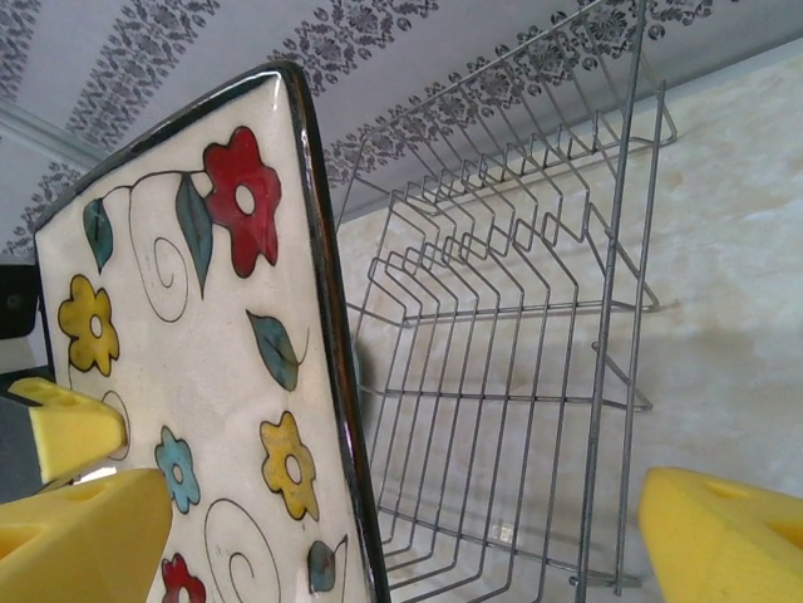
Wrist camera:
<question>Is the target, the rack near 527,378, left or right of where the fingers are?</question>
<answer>Right.</answer>
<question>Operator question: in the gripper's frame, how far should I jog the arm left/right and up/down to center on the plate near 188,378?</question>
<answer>Left by 7.8 centimeters, then down by 2.9 centimeters.</answer>
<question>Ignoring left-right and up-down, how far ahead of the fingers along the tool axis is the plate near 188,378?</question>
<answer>8.2 centimeters.</answer>
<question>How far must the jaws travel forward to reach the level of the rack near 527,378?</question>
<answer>28.8 centimeters.</answer>
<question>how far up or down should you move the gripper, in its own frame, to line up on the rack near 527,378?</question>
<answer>Down by 16.9 centimeters.</answer>
